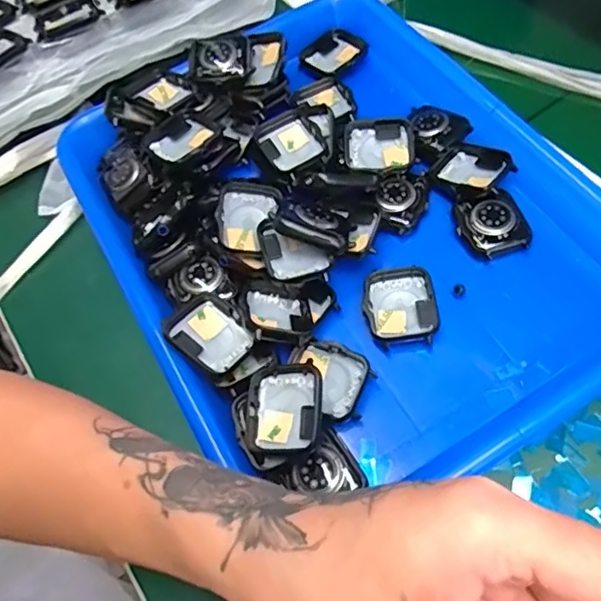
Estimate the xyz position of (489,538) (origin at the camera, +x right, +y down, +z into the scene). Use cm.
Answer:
(5.0, 6.3, 14.5)

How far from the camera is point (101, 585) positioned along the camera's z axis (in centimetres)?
91.3

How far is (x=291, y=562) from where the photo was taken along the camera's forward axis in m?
0.166

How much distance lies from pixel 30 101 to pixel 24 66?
2.3 cm

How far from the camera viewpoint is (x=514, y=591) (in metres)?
0.175

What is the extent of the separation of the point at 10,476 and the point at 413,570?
0.180m

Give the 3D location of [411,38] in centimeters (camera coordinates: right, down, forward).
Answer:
(8.3, -19.4, 41.7)

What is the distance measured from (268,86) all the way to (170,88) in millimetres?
67

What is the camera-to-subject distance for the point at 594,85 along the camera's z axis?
0.373 metres

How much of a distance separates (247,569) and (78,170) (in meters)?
0.296

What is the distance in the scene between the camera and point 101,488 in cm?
21.5

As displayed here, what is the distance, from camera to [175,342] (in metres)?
0.294

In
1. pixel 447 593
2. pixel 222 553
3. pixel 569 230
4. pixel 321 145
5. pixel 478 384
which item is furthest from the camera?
pixel 321 145

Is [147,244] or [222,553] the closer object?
[222,553]

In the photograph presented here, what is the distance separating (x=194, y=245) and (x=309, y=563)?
0.201 meters

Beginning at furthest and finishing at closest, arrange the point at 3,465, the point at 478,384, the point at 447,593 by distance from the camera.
1. the point at 478,384
2. the point at 3,465
3. the point at 447,593

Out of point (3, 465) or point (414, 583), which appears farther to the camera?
point (3, 465)

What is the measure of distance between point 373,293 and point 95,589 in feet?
2.769

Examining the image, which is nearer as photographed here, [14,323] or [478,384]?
[478,384]

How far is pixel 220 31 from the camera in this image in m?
0.424

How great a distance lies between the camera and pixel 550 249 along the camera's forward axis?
0.312 meters

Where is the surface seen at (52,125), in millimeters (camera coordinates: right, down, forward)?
(-173, -122, 406)

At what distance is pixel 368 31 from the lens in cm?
41.6
